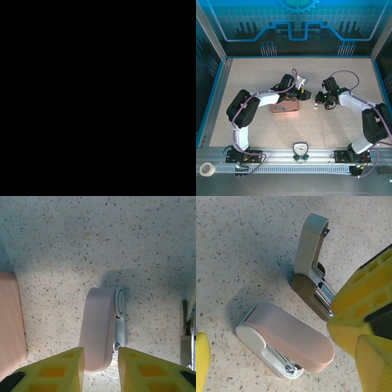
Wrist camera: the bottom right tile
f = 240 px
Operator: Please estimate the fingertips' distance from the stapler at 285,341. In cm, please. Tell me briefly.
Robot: From the fingertips, the distance to the stapler at 285,341 comes to 6.9 cm.
